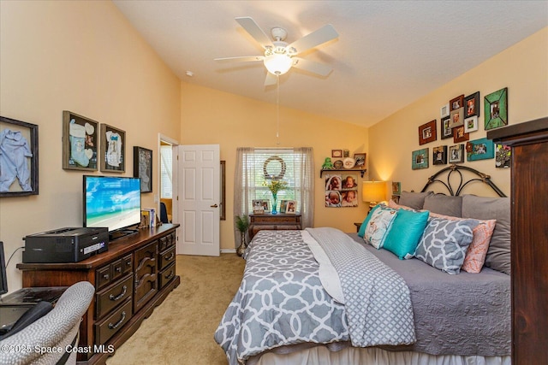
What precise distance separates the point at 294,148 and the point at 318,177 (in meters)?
0.72

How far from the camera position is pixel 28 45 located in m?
1.76

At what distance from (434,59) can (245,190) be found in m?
3.43

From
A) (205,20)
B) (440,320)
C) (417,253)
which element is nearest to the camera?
(440,320)

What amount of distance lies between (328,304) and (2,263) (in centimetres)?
192

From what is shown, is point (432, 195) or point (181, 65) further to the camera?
point (181, 65)

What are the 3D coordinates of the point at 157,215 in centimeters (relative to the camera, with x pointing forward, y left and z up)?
(350, 164, -47)

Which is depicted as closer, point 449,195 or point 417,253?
point 417,253

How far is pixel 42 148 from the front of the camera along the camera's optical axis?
189 centimetres

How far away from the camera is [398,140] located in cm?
374

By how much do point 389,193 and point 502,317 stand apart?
2.57m

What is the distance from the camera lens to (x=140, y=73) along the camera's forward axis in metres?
3.29

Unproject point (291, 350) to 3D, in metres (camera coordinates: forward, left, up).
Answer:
(1.57, -0.11, -1.06)

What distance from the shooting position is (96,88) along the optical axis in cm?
247

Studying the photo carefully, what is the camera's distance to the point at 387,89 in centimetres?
314

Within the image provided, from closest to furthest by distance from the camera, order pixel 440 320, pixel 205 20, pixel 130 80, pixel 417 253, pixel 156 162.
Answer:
pixel 440 320, pixel 417 253, pixel 205 20, pixel 130 80, pixel 156 162

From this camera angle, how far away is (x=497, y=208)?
6.08 ft

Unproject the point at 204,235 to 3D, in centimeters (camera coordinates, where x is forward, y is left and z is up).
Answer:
(457, 129, -98)

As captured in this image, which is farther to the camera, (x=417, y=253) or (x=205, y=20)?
(x=205, y=20)

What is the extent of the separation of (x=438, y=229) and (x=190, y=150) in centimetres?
401

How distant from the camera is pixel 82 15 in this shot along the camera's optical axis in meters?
2.27

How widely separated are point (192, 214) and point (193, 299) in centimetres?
200

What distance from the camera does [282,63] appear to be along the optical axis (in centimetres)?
222
